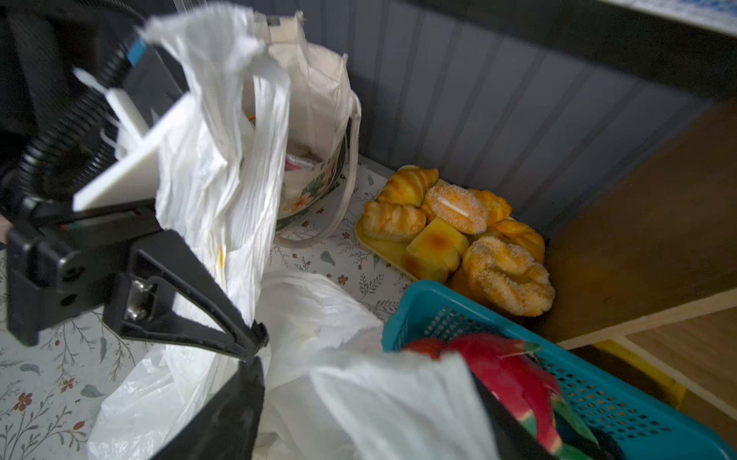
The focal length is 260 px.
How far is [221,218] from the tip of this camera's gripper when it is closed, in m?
0.09

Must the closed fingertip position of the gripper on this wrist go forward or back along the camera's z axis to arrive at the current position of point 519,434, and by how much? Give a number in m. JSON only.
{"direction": "back", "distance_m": 0.034}

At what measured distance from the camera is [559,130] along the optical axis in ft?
1.24

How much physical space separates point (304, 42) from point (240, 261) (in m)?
0.32

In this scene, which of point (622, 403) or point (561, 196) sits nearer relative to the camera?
point (622, 403)

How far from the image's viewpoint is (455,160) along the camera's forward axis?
19.80 inches

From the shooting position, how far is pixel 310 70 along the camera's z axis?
36.7 centimetres

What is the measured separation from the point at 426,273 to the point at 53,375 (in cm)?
52.4

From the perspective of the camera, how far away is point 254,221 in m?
0.13

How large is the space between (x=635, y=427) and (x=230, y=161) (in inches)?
18.65

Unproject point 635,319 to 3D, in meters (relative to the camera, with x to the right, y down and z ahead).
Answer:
(0.235, 0.074, 0.216)

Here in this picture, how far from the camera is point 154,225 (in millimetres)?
139

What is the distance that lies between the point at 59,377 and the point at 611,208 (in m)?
0.76

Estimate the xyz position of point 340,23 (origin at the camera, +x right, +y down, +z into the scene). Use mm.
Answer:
(-25, -322, 440)

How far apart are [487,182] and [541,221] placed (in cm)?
12.2

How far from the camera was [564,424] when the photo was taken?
0.30 m

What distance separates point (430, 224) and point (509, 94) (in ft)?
0.70

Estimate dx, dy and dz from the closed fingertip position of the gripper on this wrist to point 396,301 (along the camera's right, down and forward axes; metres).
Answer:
(0.067, 0.066, 0.323)

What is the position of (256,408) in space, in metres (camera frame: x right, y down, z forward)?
(-0.033, 0.058, 0.086)

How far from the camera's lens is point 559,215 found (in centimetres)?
46.4

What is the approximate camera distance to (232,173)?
0.381 feet

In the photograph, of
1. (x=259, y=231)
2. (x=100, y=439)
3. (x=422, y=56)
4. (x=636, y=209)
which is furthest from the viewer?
(x=422, y=56)

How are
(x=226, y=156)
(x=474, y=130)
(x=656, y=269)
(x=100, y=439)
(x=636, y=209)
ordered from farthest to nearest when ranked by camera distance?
(x=474, y=130), (x=636, y=209), (x=656, y=269), (x=100, y=439), (x=226, y=156)

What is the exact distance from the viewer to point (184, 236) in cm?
13.6

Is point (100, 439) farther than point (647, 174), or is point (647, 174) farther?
point (647, 174)

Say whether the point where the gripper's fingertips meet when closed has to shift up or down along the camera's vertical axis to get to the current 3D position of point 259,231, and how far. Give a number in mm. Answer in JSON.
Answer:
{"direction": "up", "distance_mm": 47}

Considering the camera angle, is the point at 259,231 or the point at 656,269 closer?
the point at 259,231
